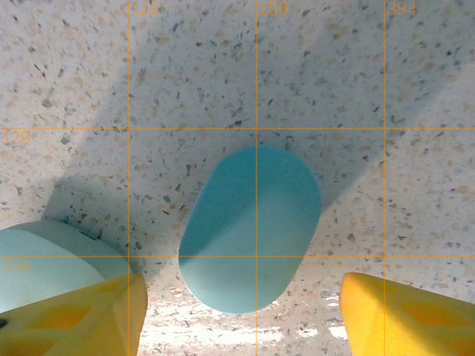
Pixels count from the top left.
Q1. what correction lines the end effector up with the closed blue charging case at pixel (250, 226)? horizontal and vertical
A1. 0.1 inches right, then 0.7 inches up

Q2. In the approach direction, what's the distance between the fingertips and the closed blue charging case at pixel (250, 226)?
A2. 0.4 inches

